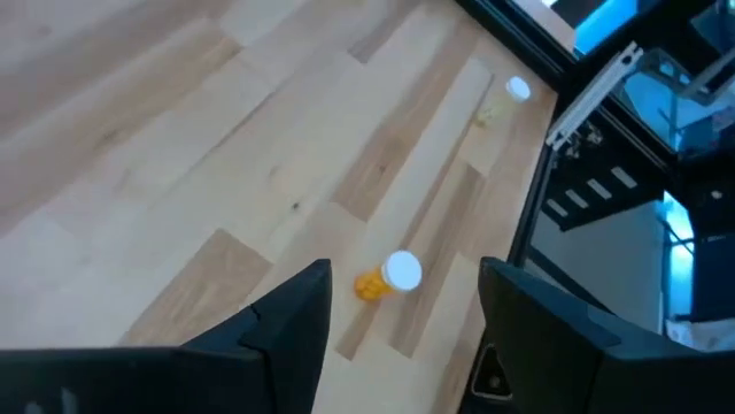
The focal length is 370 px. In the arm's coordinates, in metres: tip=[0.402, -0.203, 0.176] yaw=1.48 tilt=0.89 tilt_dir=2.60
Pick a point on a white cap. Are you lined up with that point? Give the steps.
White cap: at (402, 266)
Spot straight below the gripper: (265, 334)
Offset right in the picture ≈ 0.070 m
Offset up in the picture ≈ 0.040 m
Picture right, in the arm's axes = (cos(yaw), sin(yaw)) = (cos(1.48), sin(1.48)) = (0.091, 0.996)
Picture up, in the arm's axes = (-sin(yaw), cos(yaw)) = (-0.996, 0.091)
Move = offset right · picture right + offset up · picture up = 0.070 · (0.091, 0.996) + 0.040 · (-0.996, 0.091) = (-0.033, 0.073) m
New position = tip + move = (0.402, -0.203) + (-0.033, 0.073) = (0.369, -0.130) m
Length of the move = √((-0.033)² + 0.073²) = 0.080 m
Lined up (within 0.02 m)? 0.080 ≥ 0.02, so no
